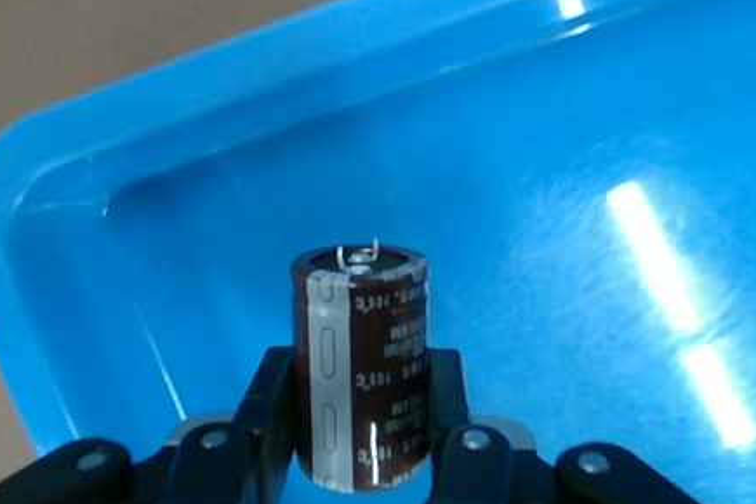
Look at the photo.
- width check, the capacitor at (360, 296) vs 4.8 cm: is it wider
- No.
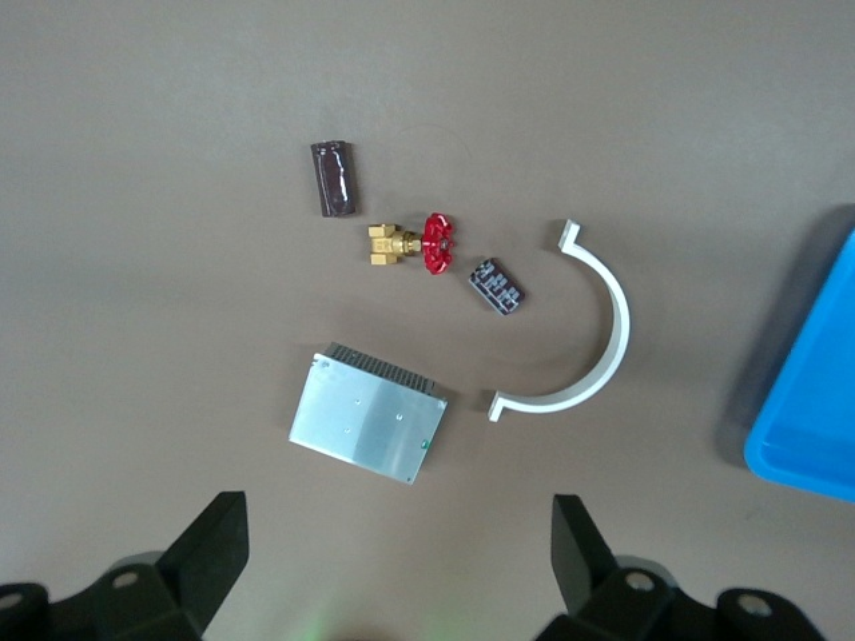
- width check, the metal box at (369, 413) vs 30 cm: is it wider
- No.
